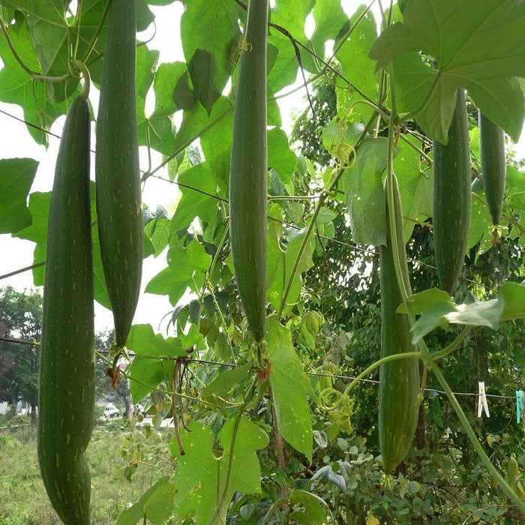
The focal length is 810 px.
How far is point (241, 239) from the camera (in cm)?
105.0
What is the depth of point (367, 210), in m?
1.47
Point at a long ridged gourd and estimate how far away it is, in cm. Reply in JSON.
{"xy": [392, 344], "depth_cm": 128.7}
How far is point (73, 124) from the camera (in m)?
1.14
